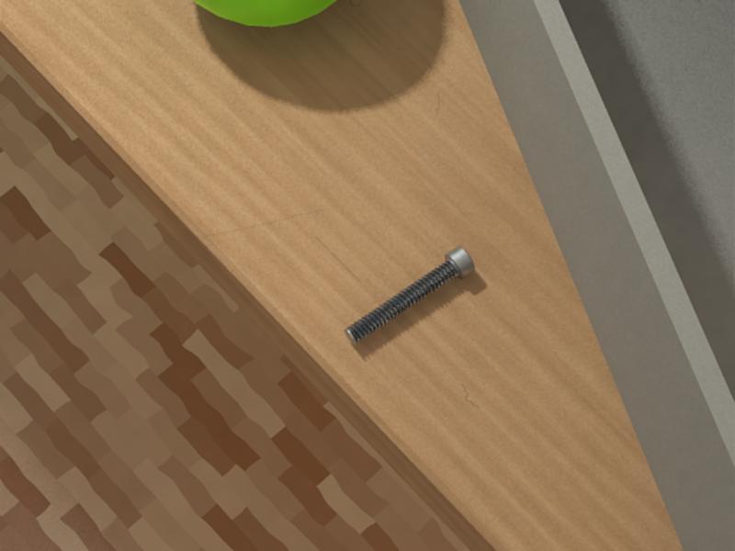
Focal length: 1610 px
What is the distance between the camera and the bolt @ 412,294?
Maybe 47.8 centimeters.
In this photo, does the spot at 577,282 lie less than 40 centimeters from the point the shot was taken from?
no
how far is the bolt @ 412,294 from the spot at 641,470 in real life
approx 8.4 centimeters
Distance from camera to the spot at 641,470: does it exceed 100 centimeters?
no
